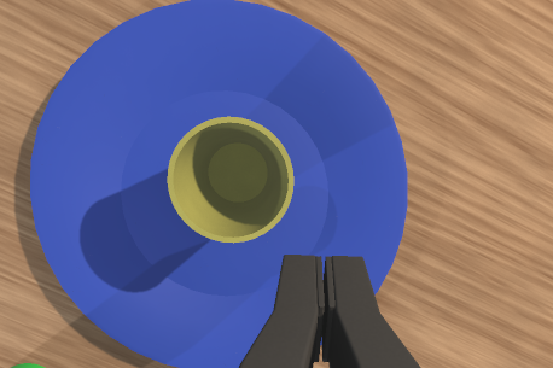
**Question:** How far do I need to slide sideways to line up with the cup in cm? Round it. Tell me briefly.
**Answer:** From here, 5 centimeters left.

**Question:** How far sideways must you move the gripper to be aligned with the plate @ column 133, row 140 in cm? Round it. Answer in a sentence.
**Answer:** I'd say 12 centimeters left.

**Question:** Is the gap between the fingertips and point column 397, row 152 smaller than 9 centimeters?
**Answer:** no

